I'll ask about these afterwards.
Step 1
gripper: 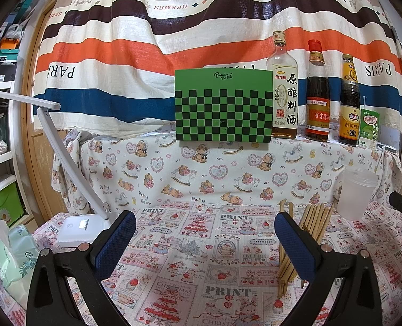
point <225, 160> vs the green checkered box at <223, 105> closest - the green checkered box at <223, 105>
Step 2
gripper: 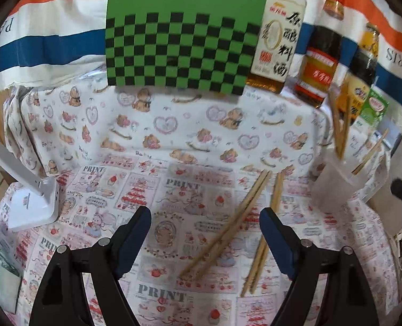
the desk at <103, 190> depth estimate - 22.4cm
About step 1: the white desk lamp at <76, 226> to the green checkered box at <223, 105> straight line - 34.6cm
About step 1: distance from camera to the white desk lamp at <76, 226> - 22.2cm
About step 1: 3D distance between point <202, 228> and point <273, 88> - 30.6cm
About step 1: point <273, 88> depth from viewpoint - 28.8cm
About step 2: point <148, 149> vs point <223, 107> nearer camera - point <223, 107>
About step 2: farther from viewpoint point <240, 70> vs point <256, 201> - point <256, 201>
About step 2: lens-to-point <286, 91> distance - 24.6cm
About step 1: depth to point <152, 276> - 16.7cm
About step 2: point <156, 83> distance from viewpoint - 17.6cm
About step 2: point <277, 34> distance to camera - 15.7cm
